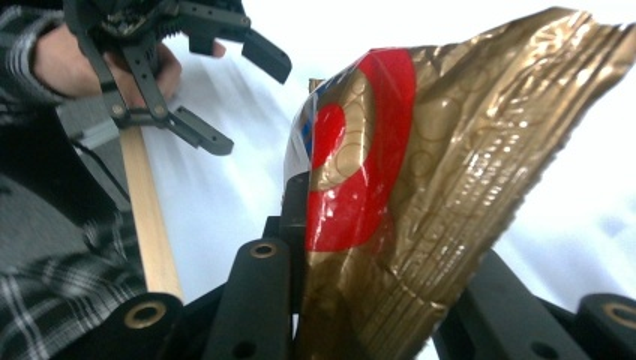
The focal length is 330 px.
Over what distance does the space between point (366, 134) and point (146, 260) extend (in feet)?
0.769

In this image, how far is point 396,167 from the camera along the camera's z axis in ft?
0.211

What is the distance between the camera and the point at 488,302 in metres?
0.062

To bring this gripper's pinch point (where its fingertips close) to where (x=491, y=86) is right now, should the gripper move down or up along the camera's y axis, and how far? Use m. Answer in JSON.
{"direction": "up", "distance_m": 0.024}

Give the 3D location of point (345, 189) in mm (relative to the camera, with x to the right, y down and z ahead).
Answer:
(6, 2, 72)

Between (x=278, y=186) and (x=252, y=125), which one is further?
(x=252, y=125)

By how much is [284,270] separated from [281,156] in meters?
0.200

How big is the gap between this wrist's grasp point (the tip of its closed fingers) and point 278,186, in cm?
14.7

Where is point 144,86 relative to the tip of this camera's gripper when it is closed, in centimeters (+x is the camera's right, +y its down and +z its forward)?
(-11.9, -6.9, 9.4)

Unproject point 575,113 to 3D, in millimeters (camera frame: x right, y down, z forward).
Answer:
(38, -10, 47)

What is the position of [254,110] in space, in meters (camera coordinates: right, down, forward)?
(-0.056, -0.064, 0.295)

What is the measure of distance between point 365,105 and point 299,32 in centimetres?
29.5

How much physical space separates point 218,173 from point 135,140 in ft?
0.319

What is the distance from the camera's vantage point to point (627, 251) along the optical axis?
195 mm

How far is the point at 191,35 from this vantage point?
0.771 feet

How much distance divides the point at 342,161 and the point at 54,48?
313 mm

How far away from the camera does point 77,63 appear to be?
264mm

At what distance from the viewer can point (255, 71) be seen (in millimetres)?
316

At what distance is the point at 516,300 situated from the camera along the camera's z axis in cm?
6.2

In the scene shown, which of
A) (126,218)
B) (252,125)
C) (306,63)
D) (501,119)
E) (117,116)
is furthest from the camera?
(126,218)

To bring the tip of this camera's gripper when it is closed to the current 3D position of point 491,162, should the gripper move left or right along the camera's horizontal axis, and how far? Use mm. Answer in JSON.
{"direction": "right", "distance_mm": 19}

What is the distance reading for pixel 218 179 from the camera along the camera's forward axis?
26.7 centimetres

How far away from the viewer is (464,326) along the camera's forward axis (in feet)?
0.205

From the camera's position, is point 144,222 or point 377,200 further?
point 144,222

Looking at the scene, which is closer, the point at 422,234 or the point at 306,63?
the point at 422,234

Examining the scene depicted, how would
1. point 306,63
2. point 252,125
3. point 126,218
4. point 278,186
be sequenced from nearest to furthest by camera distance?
point 278,186, point 252,125, point 306,63, point 126,218
